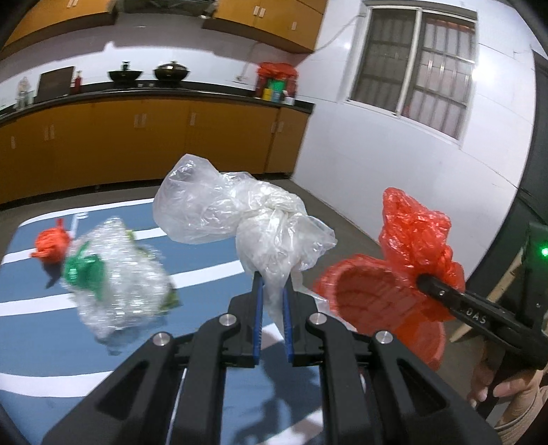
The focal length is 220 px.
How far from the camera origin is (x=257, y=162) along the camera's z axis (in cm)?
196.1

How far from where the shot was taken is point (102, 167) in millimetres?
1173

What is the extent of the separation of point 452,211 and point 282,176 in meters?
1.70

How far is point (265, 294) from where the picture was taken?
106 mm

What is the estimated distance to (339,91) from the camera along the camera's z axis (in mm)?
1627

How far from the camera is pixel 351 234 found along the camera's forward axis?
62.63 inches

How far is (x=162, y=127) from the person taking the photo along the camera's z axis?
1308 millimetres

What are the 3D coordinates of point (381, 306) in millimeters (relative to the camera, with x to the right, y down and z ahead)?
(256, 198, 441)

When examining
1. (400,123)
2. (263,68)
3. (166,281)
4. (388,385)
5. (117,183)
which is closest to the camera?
(388,385)

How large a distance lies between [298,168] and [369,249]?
1144 millimetres

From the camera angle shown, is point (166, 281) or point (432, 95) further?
point (432, 95)

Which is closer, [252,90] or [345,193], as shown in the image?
[345,193]

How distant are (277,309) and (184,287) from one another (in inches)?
8.77

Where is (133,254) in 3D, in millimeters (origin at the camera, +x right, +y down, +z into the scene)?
(-193, 44, 249)

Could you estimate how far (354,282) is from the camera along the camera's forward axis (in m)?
0.43

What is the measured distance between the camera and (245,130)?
5.568 feet

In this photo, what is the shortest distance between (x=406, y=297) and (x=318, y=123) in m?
1.87

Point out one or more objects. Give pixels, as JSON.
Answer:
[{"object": "clear bag", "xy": [238, 221]}]
